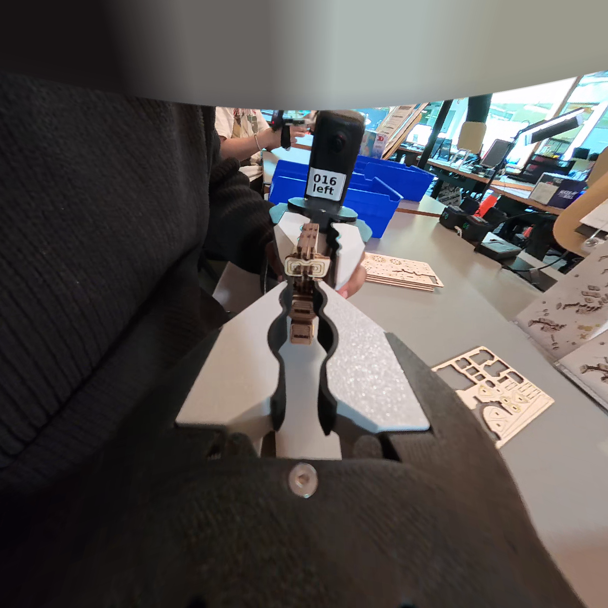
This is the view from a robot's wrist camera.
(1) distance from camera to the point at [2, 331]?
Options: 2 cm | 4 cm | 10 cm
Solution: 10 cm
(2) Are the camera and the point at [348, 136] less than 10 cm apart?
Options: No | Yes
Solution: No
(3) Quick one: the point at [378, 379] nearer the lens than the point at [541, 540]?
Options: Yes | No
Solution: Yes
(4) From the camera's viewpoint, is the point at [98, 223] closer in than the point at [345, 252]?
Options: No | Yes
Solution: Yes
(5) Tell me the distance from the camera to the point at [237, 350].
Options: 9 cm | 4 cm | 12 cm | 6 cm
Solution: 9 cm
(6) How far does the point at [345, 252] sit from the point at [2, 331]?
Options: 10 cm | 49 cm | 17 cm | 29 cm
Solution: 17 cm
